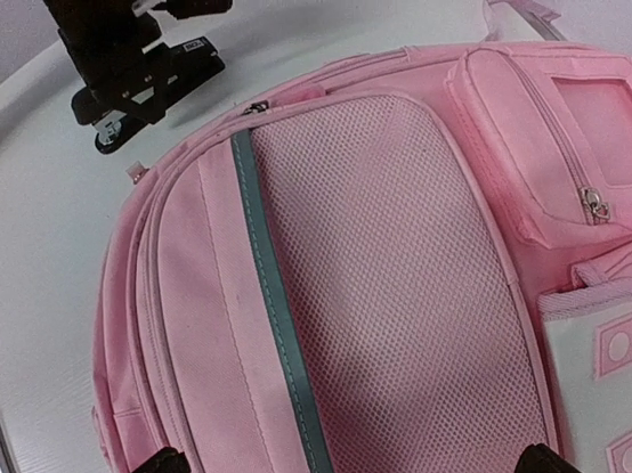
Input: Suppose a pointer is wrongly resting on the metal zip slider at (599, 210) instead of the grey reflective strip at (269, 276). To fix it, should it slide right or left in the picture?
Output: Left.
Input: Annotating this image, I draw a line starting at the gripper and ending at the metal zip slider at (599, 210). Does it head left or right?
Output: Right.
